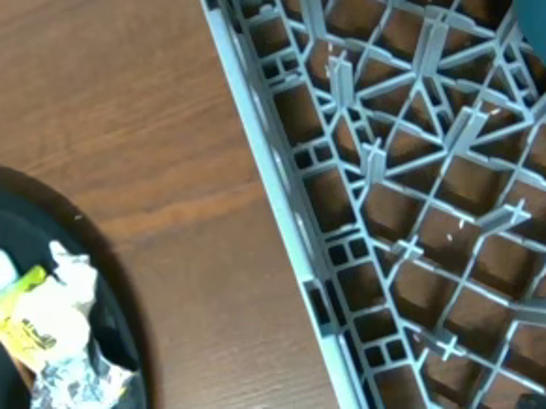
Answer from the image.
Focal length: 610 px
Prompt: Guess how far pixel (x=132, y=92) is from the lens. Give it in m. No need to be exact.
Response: 0.45 m

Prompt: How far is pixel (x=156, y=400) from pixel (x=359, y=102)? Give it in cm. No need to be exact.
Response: 25 cm

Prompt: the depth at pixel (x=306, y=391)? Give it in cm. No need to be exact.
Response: 41 cm

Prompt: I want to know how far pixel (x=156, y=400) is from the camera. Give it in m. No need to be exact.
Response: 0.42 m

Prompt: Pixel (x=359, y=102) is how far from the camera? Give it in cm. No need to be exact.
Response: 41 cm

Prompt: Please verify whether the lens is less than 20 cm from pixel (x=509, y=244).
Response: nope

